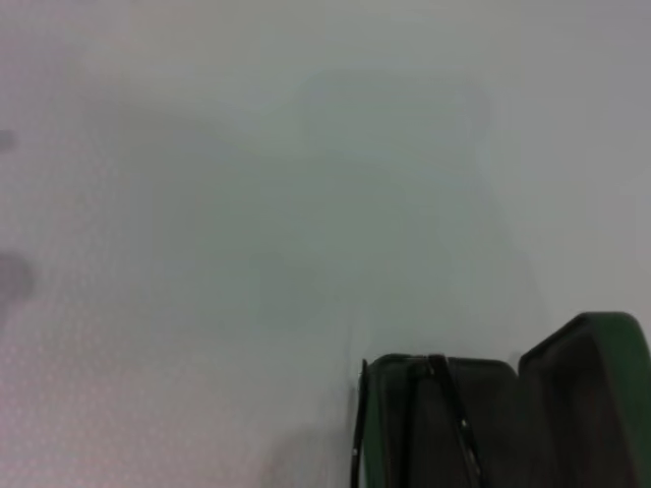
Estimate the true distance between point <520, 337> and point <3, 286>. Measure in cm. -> ~20 cm
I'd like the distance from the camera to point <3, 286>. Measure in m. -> It's 0.20 m away.
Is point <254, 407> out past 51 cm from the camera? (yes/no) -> No
